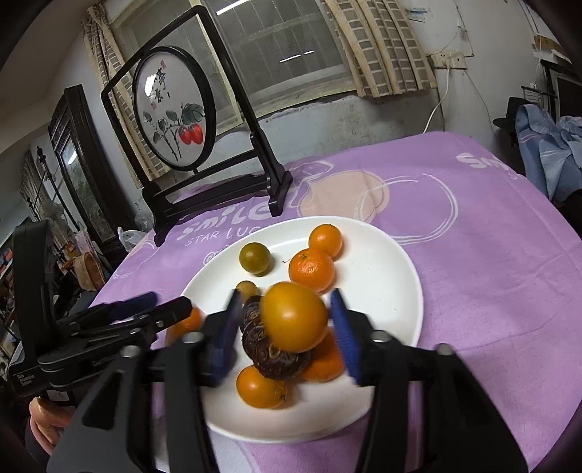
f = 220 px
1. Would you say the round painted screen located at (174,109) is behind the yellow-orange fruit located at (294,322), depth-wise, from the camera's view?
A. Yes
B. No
A. Yes
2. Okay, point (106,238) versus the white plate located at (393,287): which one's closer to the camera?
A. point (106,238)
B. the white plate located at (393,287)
B. the white plate located at (393,287)
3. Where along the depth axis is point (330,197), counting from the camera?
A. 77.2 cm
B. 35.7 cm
B. 35.7 cm
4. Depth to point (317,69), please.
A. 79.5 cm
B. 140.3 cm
A. 79.5 cm
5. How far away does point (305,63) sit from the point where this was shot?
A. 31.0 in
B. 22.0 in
A. 31.0 in
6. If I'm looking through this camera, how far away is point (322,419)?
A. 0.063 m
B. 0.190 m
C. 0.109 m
C. 0.109 m
